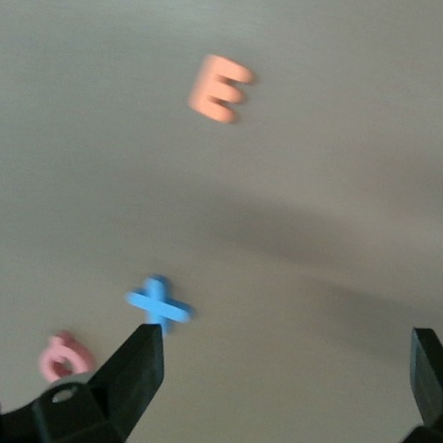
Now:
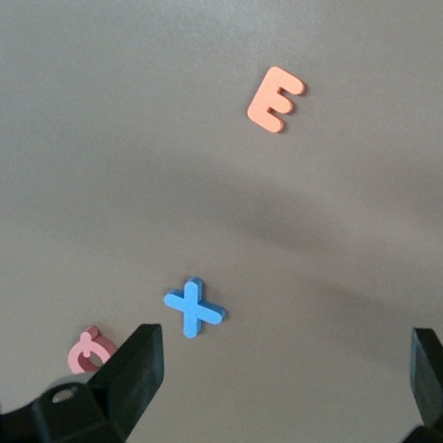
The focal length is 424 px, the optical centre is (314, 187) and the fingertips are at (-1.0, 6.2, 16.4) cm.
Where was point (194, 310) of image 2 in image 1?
[159, 308]
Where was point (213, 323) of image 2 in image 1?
[180, 321]
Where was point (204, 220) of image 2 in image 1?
[162, 217]
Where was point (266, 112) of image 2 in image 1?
[212, 102]
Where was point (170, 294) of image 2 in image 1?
[132, 292]
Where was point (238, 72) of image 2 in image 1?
[178, 62]
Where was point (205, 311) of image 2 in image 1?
[171, 309]
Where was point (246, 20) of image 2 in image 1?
[185, 10]
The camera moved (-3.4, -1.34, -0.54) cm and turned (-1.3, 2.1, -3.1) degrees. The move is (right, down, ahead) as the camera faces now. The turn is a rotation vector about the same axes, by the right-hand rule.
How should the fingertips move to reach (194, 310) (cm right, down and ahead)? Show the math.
In image 1: (159, 308)
Lens distortion: small
Corrected for the turn = (159, 308) rotated by (1.3, -2.1, 3.1) degrees = (136, 290)
Shift in x = 136 - 194 = -58 px
Pixels from centre = 136 - 314 = -178 px
Depth = (focal length · move right - pixels from centre · move ahead) / shift = (424 · (-3.4) - (-178) · (-0.54)) / (-58) = (-1441.6 - 96.12) / (-58) = -1537.72 / (-58) = 26.5 cm
Right of the camera = (x - centre x) · depth / focal length = (194 - 314) · 26.5 / 424 = -7.5 cm
Down from the camera = (y - centre y) · depth / focal length = (310 - 187) · 26.5 / 424 = 7.7 cm
Offset = (right, down, depth) - fingertips = (-7.5, 7.7, 26.5) - (-1.0, 6.2, 16.4) = (-6.5, 1.5, 10.1) cm
Would the fingertips close on that exact spot? no
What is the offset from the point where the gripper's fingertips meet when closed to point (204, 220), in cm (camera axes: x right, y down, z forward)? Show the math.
In image 1: (162, 217)
Lens distortion: small
Corrected for the turn = (162, 217) rotated by (1.3, -2.1, 3.1) degrees = (143, 199)
Shift in x = 143 - 204 = -61 px
Pixels from centre = 143 - 314 = -171 px
Depth = (focal length · move right - pixels from centre · move ahead) / shift = (424 · (-3.4) - (-171) · (-0.54)) / (-61) = (-1441.6 - 92.34) / (-61) = -1533.94 / (-61) = 25.1 cm
Right of the camera = (x - centre x) · depth / focal length = (204 - 314) · 25.1 / 424 = -6.5 cm
Down from the camera = (y - centre y) · depth / focal length = (220 - 187) · 25.1 / 424 = 2.0 cm
Offset = (right, down, depth) - fingertips = (-6.5, 2.0, 25.1) - (-1.0, 6.2, 16.4) = (-5.5, -4.2, 8.7) cm
Would the fingertips close on that exact spot? no
